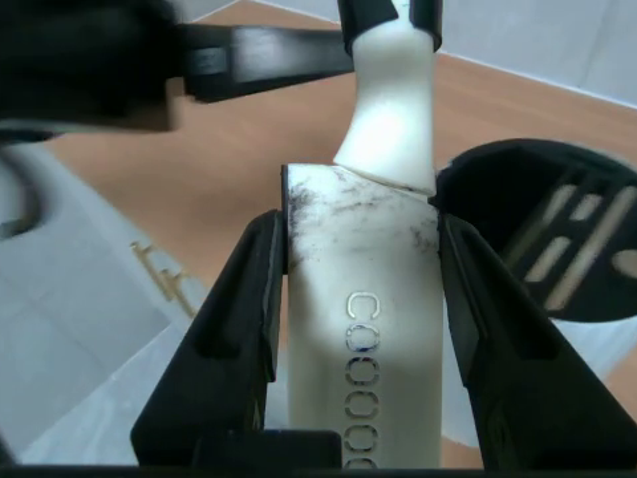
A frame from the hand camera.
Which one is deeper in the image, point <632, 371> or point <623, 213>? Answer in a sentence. Point <632, 371> is more distant.
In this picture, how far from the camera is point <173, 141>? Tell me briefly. Maybe 65.8 cm.
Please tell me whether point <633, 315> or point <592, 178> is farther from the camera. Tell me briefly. Point <592, 178>, by depth.
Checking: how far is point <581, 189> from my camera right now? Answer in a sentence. The camera is 25.1 cm from point <581, 189>.
